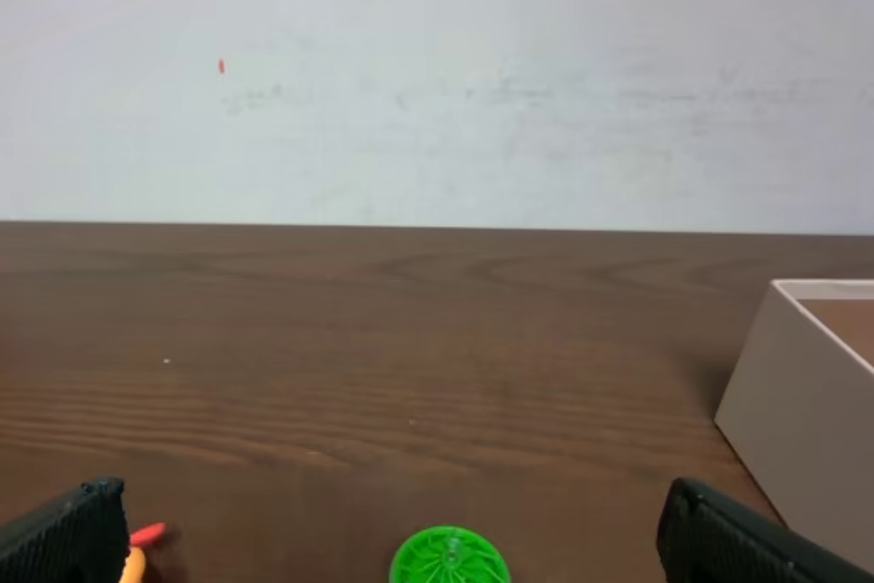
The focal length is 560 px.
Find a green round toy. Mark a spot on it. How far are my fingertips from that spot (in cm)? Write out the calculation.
Where the fingertips would meet: at (380, 508), depth ≈ 9.5 cm
Green round toy: at (448, 570), depth ≈ 23.6 cm
Ahead = object depth - fingertip depth = 23.6 - 9.5 = 14.1 cm
Right of the fingertips ≈ 2.7 cm
Down from the fingertips ≈ 7.6 cm
Straight-line distance = √(ahead² + right² + down²) = √(14.1² + 2.7² + 7.6²) = 16.2 cm
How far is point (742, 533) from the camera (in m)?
0.072
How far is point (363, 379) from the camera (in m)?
0.390
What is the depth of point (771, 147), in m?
0.540
